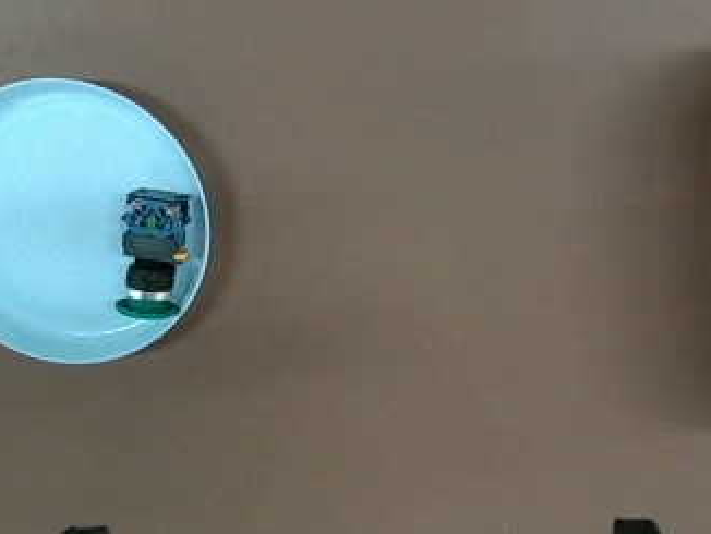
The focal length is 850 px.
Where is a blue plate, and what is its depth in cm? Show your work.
Pixel: (33, 166)
Endpoints: (64, 79), (64, 362)
Size in pixels = 362 − 79 = 283 px
Actual size ≈ 18.4 cm
Depth = focal length × actual size ÷ size in pixels = 850 × 18.4 ÷ 283 = 55.3 cm
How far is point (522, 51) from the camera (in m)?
0.522
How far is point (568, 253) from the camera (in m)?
0.548
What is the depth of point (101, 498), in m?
0.589
